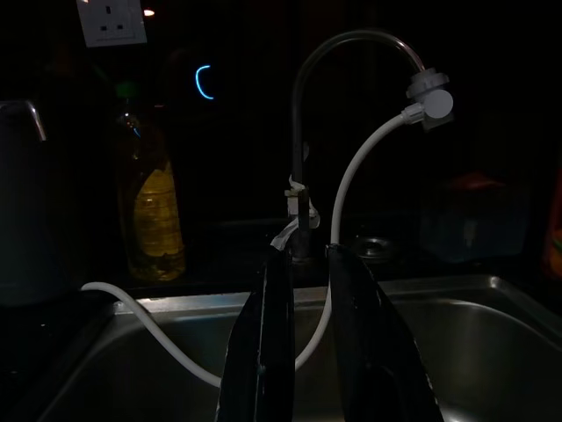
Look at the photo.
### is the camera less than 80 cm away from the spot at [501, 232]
Yes.

